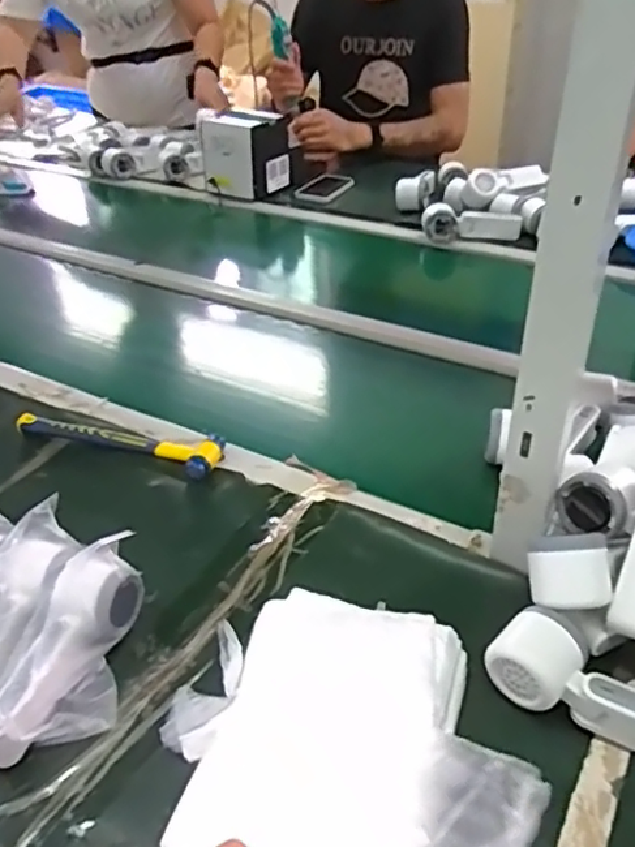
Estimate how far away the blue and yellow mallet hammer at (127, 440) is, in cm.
81.1
